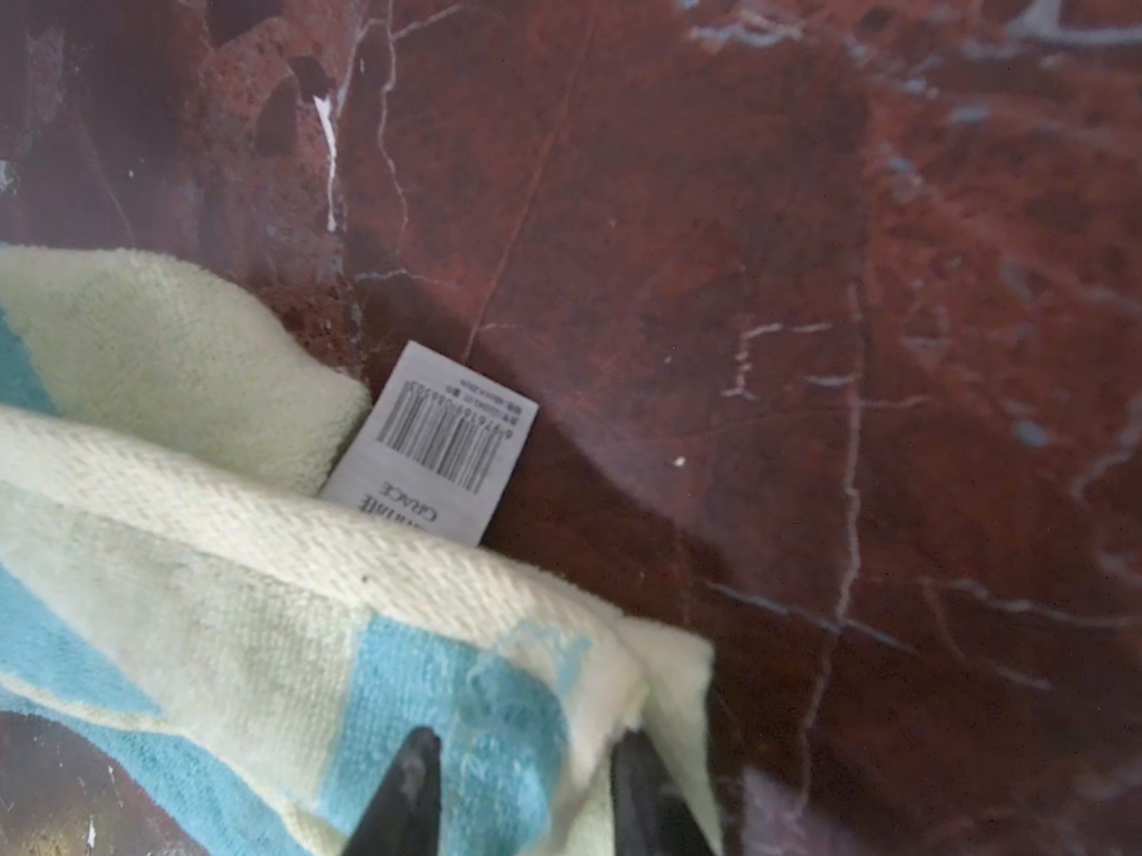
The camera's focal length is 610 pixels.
In the wrist camera image, does the towel at (83,545) need to be moved right or left to be at the small barcode label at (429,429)?

Right

Looking at the gripper camera image, is the small barcode label narrower than 3 centimetres?

Yes

